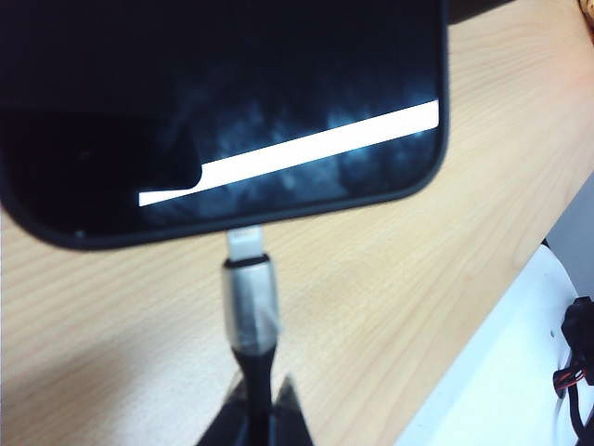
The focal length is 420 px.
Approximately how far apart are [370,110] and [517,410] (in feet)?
0.90

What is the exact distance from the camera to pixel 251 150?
0.07 metres

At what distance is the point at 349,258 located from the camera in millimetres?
212

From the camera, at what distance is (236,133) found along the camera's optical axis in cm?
6.7

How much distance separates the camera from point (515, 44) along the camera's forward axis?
1.444 feet

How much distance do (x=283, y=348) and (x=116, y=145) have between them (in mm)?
132

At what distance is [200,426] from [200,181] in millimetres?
113

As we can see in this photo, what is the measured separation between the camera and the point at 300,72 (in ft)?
0.23

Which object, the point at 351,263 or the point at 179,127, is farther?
the point at 351,263

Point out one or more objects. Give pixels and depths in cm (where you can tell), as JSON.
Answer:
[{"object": "charging port", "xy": [242, 223], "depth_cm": 6.9}, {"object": "phone", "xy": [224, 111], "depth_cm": 6.6}, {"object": "tabletop", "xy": [389, 308], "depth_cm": 22.0}, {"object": "charging cable", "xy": [249, 311]}]

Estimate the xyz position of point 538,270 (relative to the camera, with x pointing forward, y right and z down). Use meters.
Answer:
(0.345, 0.191, 0.038)

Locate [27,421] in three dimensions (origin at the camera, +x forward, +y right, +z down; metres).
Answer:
(0.117, -0.077, 0.055)

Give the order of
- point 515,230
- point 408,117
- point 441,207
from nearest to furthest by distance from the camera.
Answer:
point 408,117 < point 441,207 < point 515,230

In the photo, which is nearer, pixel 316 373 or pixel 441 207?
pixel 316 373

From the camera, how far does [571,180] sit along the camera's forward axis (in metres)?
0.44

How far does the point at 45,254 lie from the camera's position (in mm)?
130

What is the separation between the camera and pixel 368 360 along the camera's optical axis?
202 millimetres

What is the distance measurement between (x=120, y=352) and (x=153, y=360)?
0.01 metres
